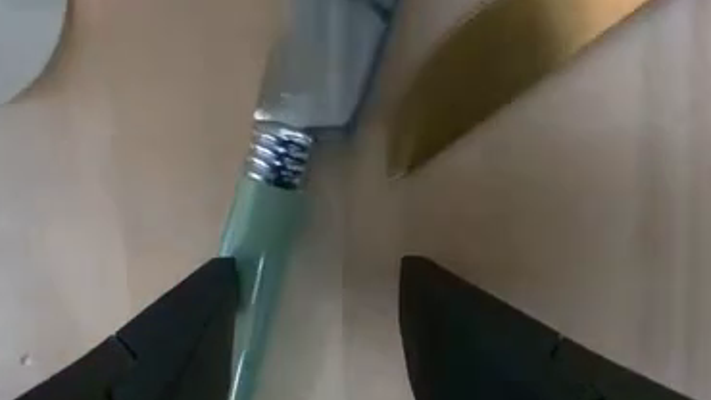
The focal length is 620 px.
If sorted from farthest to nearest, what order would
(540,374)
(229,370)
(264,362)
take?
(264,362)
(229,370)
(540,374)

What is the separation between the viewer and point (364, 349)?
0.367 feet

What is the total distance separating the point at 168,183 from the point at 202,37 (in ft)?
0.089

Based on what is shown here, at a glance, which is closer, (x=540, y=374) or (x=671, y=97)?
(x=540, y=374)

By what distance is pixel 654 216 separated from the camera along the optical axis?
0.099 meters

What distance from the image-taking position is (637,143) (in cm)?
9.7

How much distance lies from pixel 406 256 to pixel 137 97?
5.5cm

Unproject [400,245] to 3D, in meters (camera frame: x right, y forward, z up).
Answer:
(0.007, 0.106, -0.007)

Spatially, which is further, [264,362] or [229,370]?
[264,362]

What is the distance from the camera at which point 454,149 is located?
0.101m

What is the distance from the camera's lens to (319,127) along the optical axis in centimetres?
10.0

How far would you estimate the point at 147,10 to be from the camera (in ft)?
0.342

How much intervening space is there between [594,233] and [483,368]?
35 millimetres

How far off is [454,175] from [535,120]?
0.015m

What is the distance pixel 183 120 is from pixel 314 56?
28 mm

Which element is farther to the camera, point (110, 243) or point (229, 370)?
point (110, 243)

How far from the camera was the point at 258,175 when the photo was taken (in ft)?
0.337

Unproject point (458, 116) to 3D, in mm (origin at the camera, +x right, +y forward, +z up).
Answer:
(16, 100, 13)

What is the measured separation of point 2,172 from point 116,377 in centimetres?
7.5

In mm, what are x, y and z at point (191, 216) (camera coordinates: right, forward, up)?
(-30, 112, -3)

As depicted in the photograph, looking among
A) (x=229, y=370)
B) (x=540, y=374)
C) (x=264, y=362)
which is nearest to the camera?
(x=540, y=374)

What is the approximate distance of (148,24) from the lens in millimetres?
105

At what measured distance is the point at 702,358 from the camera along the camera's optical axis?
4.04 inches
